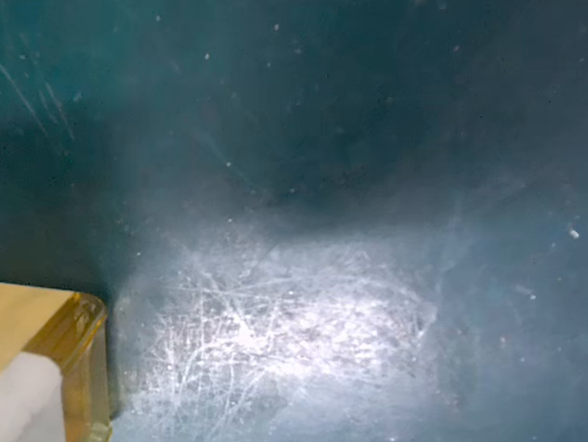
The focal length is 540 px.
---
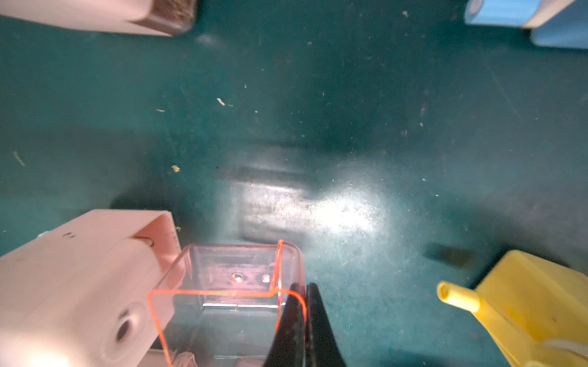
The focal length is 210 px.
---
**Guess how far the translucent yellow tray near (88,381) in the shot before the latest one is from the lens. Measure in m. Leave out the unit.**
0.131

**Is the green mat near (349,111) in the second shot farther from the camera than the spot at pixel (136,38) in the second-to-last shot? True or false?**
False.

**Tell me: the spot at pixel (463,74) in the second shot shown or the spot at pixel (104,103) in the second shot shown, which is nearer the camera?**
spot at pixel (463,74) in the second shot shown

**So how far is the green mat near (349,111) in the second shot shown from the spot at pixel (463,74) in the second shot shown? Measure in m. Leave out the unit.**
0.055

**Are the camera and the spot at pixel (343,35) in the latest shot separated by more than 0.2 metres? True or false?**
False.

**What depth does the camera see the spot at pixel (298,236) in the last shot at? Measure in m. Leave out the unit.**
0.140

